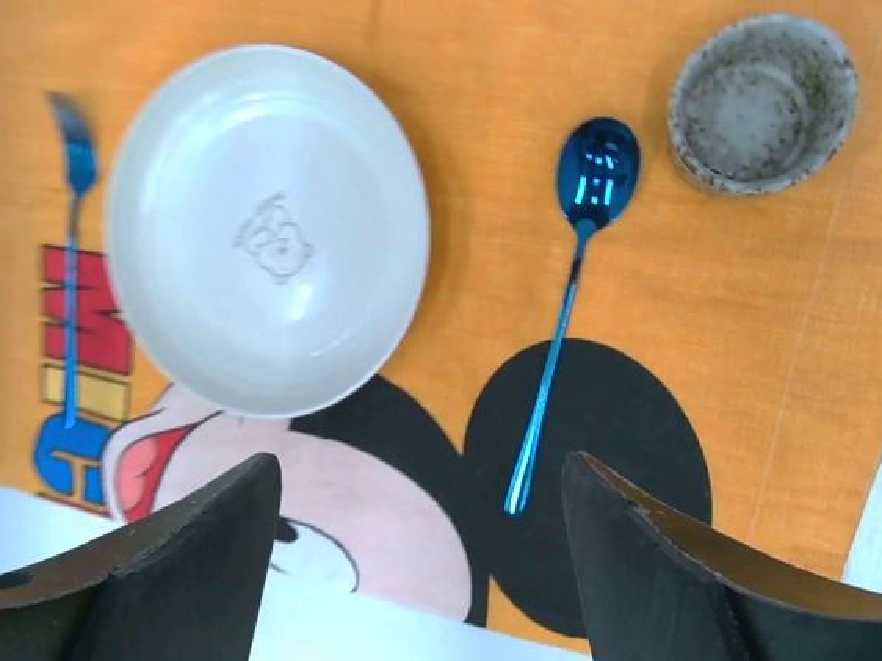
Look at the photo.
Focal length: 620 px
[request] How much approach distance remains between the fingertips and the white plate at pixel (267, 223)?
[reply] 21.7 centimetres.
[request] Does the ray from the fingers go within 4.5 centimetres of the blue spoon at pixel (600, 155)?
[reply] No.
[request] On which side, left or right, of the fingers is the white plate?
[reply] Left.
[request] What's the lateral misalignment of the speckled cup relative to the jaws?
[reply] 15.8 centimetres to the right.
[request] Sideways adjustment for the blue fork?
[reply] 21.8 centimetres to the left.
